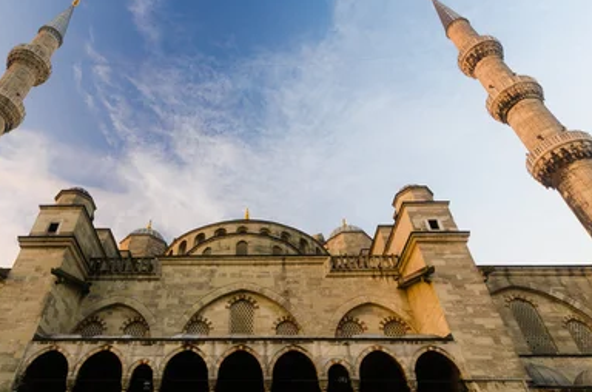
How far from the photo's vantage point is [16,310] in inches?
515

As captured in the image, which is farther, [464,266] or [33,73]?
[33,73]

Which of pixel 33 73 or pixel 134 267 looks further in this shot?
pixel 33 73

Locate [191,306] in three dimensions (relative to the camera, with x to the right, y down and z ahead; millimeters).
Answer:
(-3914, 4125, 16299)

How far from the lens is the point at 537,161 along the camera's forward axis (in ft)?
72.2

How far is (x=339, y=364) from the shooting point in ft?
44.5

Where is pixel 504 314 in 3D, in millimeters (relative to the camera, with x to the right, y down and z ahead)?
(7685, 4432, 17825)

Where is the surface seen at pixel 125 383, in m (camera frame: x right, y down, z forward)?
(-4.88, 5.37, 12.27)

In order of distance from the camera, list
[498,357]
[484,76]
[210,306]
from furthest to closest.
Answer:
[484,76], [210,306], [498,357]

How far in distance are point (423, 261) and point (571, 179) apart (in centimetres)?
945

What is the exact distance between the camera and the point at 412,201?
61.4ft

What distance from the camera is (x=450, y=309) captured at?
48.5ft

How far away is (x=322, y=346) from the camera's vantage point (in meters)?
13.5

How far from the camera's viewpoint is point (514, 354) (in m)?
13.8

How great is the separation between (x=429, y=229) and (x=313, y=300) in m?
5.05

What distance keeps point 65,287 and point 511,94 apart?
2308 cm

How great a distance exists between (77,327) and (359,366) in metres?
10.0

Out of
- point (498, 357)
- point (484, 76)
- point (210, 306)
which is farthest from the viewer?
point (484, 76)

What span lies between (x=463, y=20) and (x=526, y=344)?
21554mm

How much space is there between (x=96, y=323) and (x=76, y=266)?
7.38 ft

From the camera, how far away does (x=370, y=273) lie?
58.5 feet

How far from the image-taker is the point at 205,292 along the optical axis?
16.7 m
